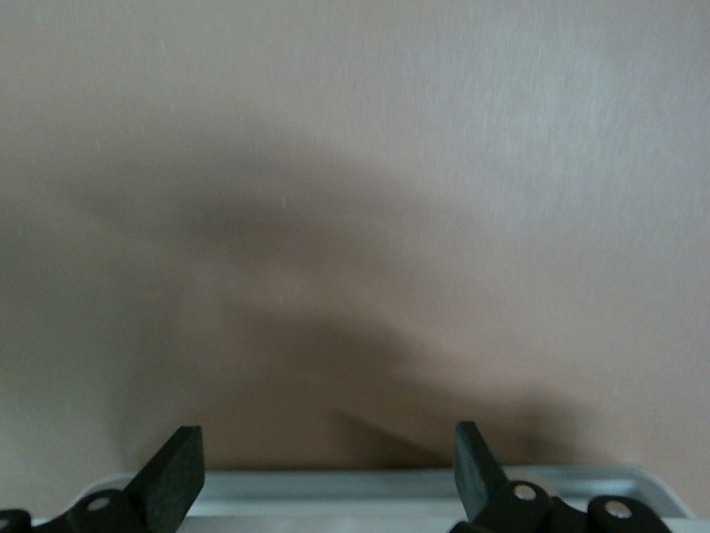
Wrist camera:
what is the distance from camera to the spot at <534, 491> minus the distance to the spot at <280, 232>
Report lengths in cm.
Approximately -8.8 cm.
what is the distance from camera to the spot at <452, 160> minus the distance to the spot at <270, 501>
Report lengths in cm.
Approximately -2.9 cm.
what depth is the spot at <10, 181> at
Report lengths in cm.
Approximately 19.7 cm.
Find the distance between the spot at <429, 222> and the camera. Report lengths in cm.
Approximately 18.4 cm.
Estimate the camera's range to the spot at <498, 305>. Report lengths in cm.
Approximately 19.1 cm.
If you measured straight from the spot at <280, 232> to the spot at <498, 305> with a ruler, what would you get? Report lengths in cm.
Approximately 10.2 cm.
